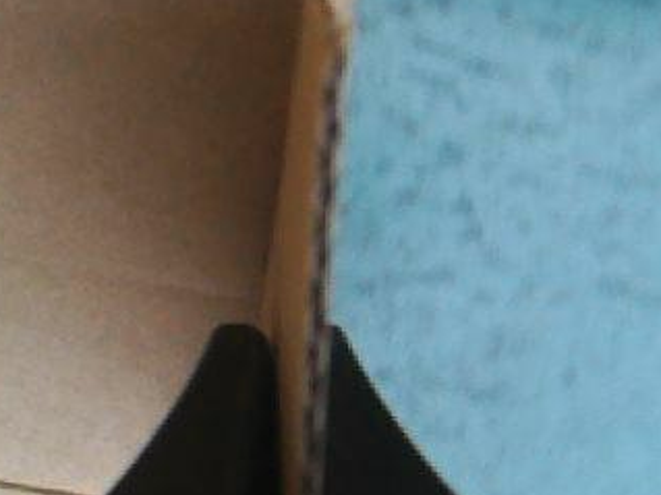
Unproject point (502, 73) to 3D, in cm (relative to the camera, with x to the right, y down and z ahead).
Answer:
(2.9, -3.0, 17.4)

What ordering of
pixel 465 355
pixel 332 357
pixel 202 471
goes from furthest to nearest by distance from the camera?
1. pixel 465 355
2. pixel 332 357
3. pixel 202 471

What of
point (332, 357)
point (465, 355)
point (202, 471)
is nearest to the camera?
point (202, 471)

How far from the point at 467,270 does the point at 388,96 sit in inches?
1.39

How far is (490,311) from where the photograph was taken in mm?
187

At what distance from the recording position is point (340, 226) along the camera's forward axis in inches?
6.87

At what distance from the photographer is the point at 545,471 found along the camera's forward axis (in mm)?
201

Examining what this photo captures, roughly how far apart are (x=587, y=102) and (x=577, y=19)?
0.58 inches

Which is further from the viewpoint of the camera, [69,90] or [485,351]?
[485,351]

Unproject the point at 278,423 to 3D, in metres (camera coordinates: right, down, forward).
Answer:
(-0.005, 0.018, 0.108)

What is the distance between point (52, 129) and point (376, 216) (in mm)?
56

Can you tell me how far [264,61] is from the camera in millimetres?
160

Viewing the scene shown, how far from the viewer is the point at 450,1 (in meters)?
0.167

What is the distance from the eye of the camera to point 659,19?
0.179 metres

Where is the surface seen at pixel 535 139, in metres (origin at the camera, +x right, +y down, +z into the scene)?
(0.036, -0.019, 0.180)

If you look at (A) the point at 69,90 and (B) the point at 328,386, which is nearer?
(B) the point at 328,386

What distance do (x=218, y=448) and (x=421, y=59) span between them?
0.310ft

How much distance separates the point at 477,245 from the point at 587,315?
0.087 ft

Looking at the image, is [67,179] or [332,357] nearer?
[332,357]

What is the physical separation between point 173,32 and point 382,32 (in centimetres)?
3.5

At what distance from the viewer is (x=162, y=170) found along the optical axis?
160mm

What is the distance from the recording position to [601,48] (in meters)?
0.178

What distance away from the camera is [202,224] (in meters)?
0.164
